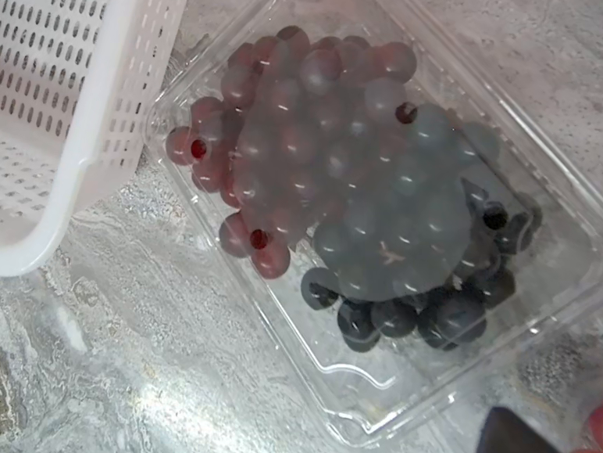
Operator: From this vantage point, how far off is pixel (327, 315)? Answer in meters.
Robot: 0.294
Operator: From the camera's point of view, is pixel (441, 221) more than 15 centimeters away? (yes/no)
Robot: yes
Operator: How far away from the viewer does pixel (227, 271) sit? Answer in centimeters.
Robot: 30.8
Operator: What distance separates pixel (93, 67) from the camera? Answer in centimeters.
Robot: 20.6
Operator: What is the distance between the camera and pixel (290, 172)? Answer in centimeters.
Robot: 23.1
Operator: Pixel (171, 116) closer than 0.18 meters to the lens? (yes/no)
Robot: no
